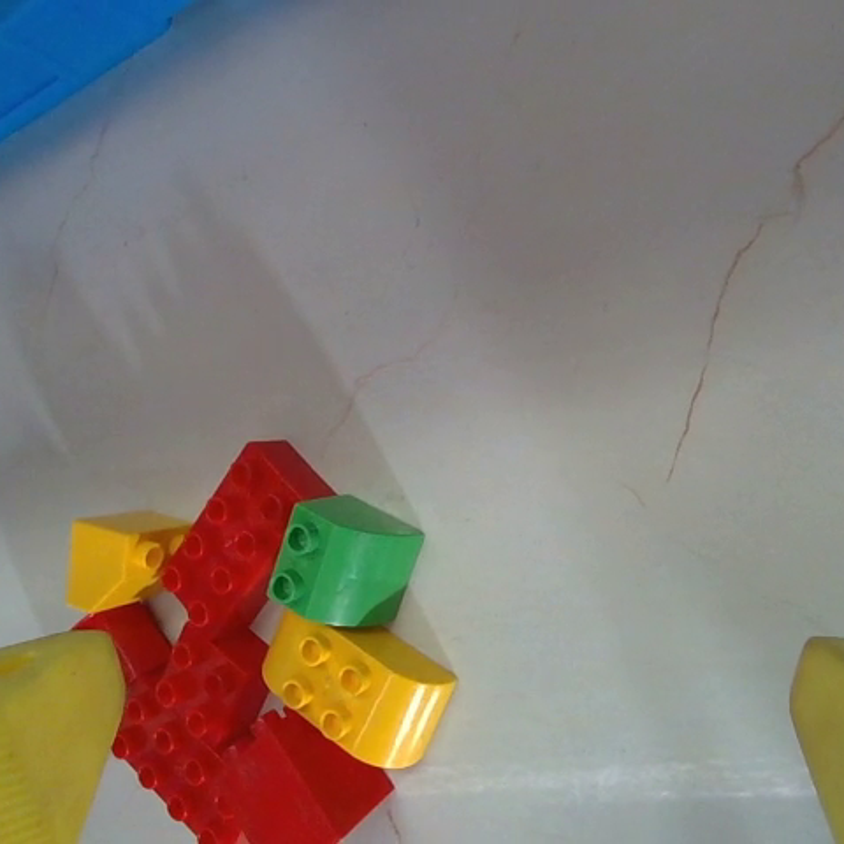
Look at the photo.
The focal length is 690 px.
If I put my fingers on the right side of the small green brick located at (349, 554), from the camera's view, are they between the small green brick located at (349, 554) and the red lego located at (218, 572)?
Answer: No.
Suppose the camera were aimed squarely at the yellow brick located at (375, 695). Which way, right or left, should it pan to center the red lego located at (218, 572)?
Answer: Left.
